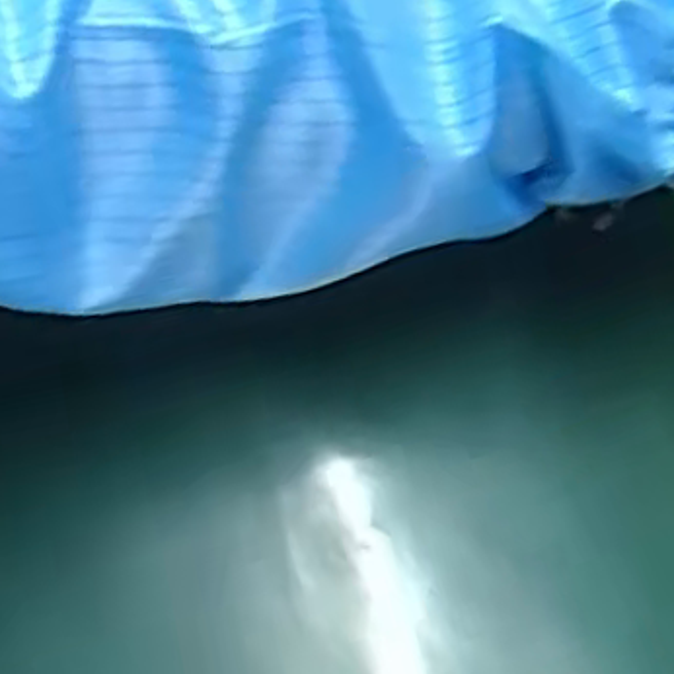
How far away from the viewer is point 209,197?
288mm

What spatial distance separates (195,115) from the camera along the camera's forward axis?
0.907ft

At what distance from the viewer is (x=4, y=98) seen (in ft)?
0.815

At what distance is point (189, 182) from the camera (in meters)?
0.284

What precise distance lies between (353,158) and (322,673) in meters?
0.134

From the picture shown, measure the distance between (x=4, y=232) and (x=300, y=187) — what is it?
0.236 feet

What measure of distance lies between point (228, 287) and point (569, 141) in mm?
95

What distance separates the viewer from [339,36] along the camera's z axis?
274 mm

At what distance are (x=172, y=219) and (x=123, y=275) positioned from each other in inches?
0.74

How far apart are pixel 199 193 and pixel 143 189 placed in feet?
0.043

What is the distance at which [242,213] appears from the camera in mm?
297

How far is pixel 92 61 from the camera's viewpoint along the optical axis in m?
0.269

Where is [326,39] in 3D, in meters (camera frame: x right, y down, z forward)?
(-0.003, -0.069, 0.275)

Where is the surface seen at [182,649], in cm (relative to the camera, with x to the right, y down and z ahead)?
(-4.1, 8.2, 33.9)

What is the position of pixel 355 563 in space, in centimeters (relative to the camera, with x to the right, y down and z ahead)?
(0.5, 6.0, 33.5)

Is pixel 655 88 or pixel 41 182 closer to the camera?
pixel 41 182

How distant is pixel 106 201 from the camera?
284 mm

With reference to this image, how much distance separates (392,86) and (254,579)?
149 mm

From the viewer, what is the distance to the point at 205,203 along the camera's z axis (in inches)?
11.33
